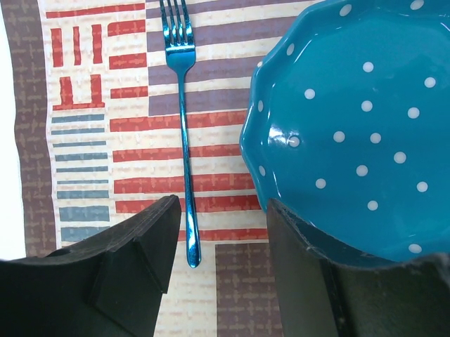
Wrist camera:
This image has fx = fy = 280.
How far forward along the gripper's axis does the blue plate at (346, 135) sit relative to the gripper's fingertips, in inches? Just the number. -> 2.6
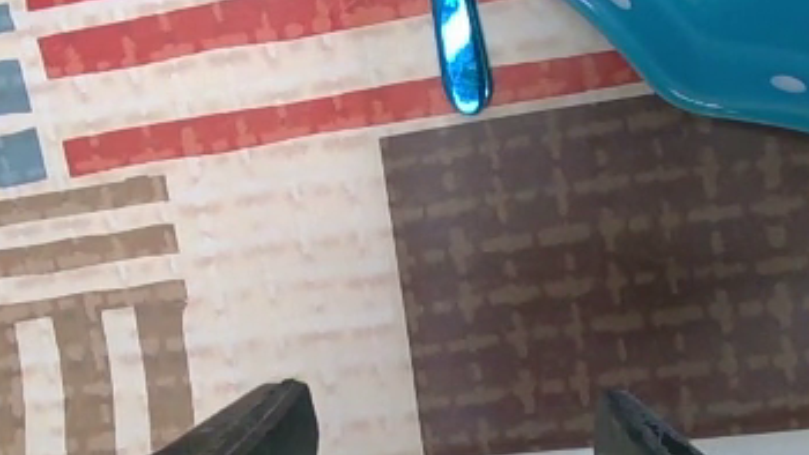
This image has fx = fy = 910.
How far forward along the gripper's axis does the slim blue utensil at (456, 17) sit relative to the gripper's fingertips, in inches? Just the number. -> 4.1
